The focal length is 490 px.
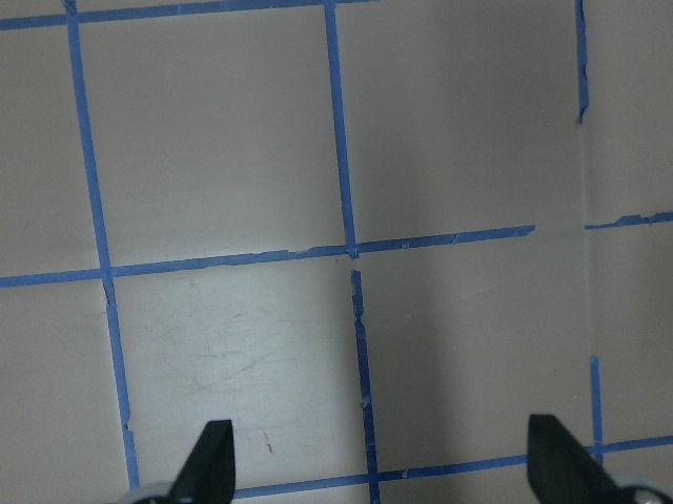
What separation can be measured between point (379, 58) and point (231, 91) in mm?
144

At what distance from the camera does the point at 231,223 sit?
474 mm

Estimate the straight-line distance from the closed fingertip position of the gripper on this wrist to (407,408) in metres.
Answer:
0.358

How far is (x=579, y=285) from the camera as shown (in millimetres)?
499

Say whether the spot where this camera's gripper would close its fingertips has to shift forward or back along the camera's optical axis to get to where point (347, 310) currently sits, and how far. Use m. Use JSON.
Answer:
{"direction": "forward", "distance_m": 0.327}

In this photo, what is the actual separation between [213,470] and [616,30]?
545 mm

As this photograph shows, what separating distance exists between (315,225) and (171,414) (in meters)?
0.237

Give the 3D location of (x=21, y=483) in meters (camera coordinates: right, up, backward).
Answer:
(-0.317, -0.229, -0.483)

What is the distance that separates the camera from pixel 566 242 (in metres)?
0.494

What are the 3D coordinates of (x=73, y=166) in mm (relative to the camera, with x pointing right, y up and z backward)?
(-252, 83, -461)

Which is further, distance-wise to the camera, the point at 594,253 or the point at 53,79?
the point at 594,253

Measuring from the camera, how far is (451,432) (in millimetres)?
504

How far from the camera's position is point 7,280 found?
18.37 inches

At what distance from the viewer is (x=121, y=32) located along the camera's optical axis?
45.4 centimetres

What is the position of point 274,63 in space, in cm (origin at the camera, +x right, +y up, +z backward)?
(-6.1, 18.1, -46.4)

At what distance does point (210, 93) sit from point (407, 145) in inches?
7.66

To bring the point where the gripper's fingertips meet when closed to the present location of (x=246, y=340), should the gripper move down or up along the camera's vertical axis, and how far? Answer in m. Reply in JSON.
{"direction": "down", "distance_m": 0.029}

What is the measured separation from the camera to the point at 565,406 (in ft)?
1.669

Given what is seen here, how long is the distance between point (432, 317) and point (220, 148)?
0.267 m

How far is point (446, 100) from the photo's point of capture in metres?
0.476

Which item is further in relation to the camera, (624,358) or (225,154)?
(624,358)

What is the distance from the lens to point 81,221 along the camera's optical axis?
1.528 feet

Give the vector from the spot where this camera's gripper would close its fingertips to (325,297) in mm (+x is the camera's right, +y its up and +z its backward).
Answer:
(-26, 14, -325)

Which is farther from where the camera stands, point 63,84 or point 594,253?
point 594,253

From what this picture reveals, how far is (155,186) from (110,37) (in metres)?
0.143
